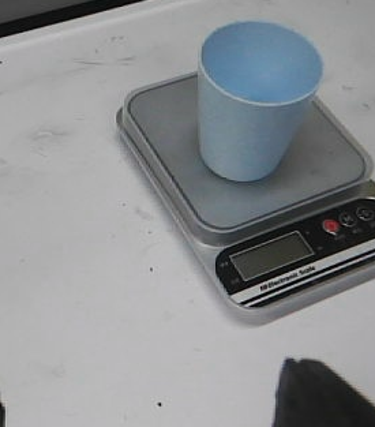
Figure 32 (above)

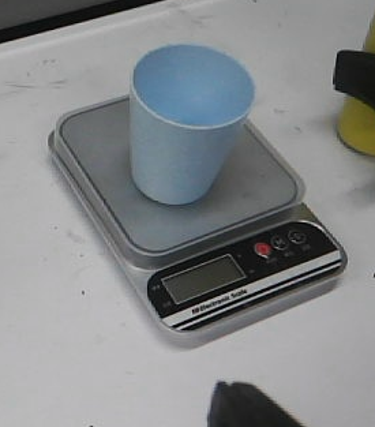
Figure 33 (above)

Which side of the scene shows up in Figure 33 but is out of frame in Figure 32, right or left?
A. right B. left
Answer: A.
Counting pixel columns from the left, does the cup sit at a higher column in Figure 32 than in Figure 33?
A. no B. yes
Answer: B.
